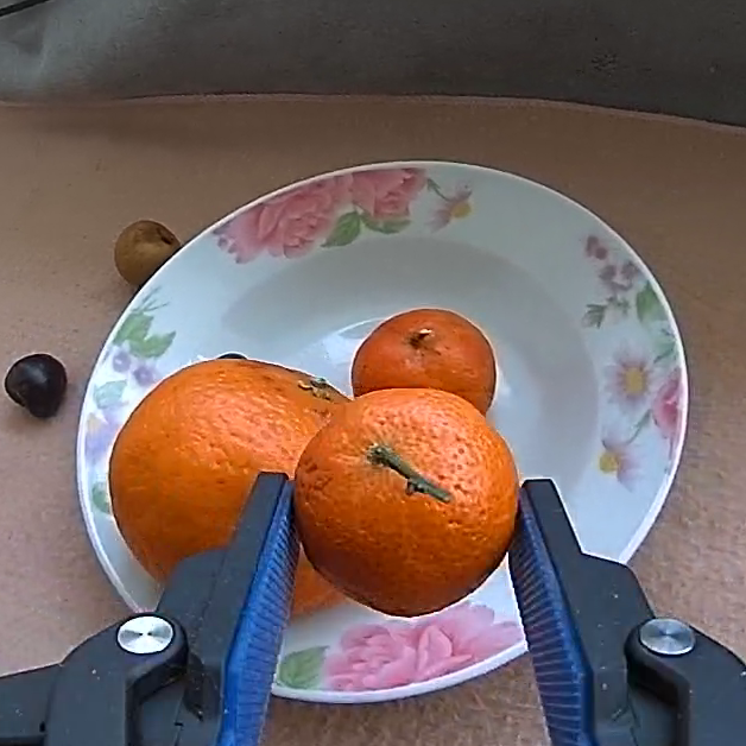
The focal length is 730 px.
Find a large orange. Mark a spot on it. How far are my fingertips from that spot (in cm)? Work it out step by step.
Where the fingertips would meet: at (402, 514), depth ~ 12.9 cm
Large orange: at (406, 486), depth ~ 10.1 cm
Forward = object depth - fingertip depth = 10.1 - 12.9 = -2.8 cm
Right of the fingertips ~ 0.0 cm
Down from the fingertips ~ -1.2 cm
Straight-line distance = sqrt(forward**2 + right**2 + down**2) = sqrt((-2.8)**2 + 0.0**2 + (-1.2)**2) = 3.0 cm
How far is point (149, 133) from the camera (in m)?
0.353
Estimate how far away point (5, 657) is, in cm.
18.8
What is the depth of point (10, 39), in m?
0.368
